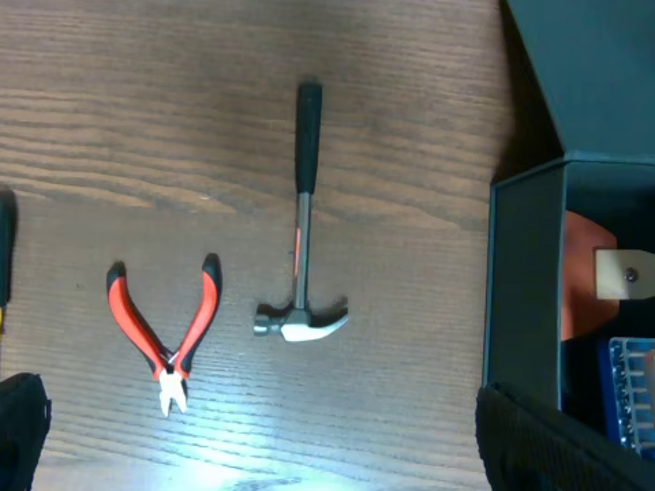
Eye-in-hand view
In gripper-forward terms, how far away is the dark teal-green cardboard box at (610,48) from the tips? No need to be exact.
24 centimeters
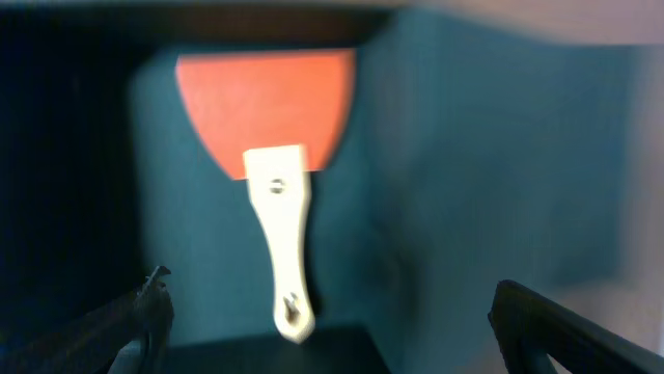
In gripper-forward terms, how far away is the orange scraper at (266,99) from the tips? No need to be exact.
12 centimeters
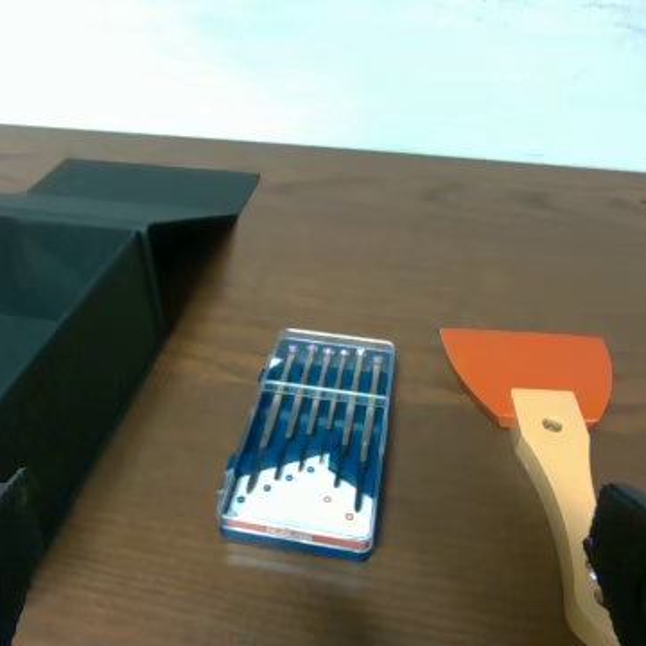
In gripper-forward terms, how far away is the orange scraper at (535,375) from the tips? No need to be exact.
22 centimeters
